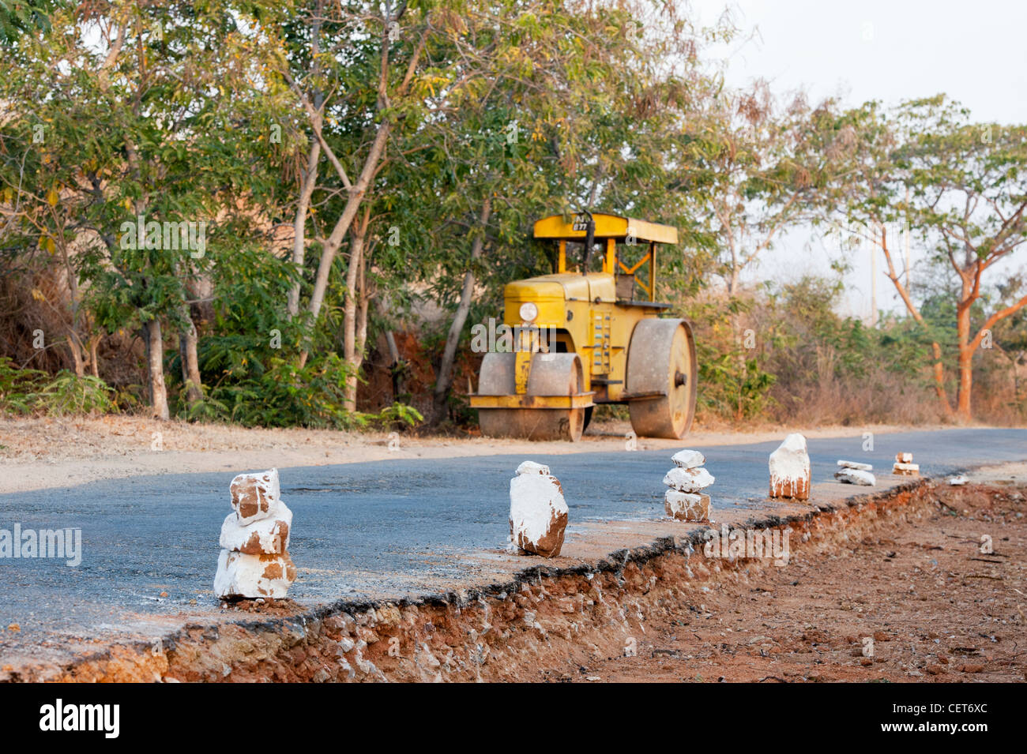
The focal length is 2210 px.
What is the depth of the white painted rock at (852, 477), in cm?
2007.8
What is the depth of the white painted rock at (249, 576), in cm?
723.0
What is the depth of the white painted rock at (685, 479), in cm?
1343.0
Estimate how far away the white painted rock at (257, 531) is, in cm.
712.1
